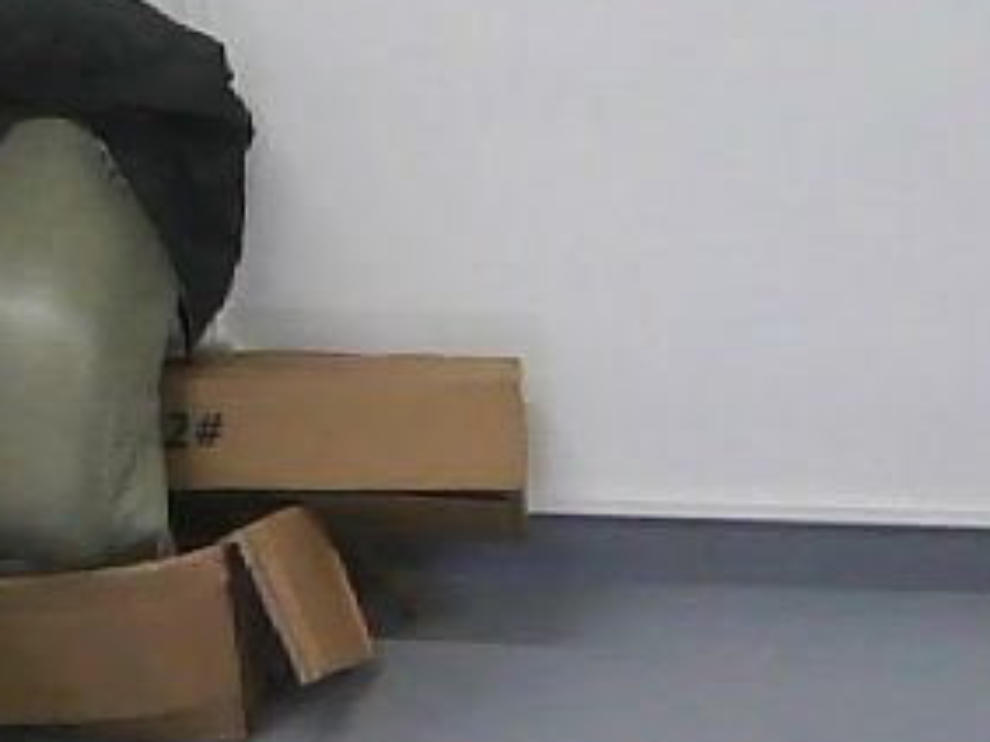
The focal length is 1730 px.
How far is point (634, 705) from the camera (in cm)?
213.7
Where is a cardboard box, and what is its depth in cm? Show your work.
Location: (397, 446)
Edge pixels: (342, 530), (346, 355)
Size in pixels = sqrt((346 - 342)^2 + (530 - 355)^2) = 175 px
True size ≈ 23.7 cm
Depth = focal length * true size / size in pixels = 1730 * 23.7 / 175 = 234.3 cm
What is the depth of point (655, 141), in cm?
228.5
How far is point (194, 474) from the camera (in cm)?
215.8
